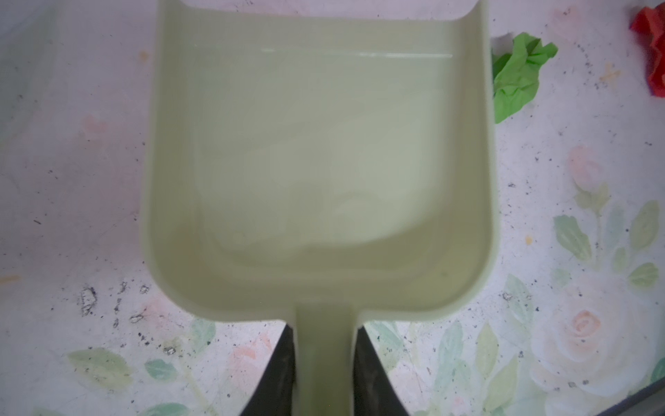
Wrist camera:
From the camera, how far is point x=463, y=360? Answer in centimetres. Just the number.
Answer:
20
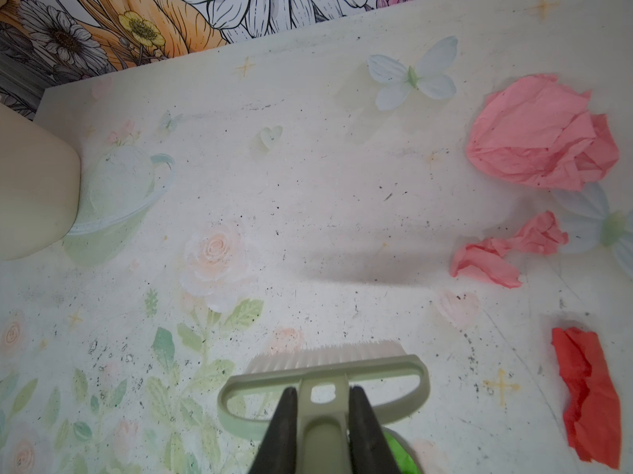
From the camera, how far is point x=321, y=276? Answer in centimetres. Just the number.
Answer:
29
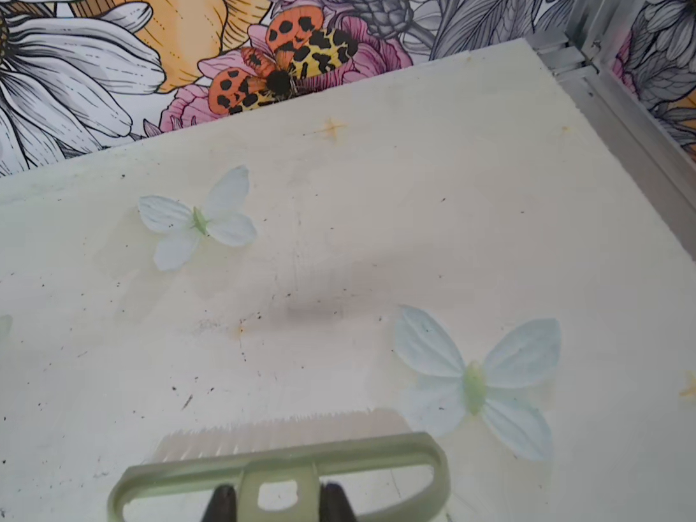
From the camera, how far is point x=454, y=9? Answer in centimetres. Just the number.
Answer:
43
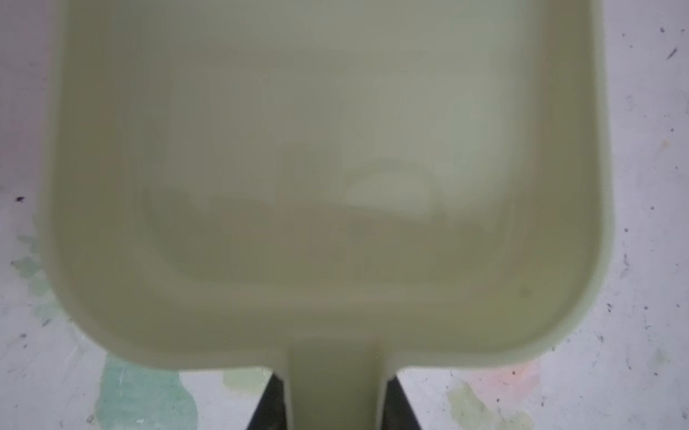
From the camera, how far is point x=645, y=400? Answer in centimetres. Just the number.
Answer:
23
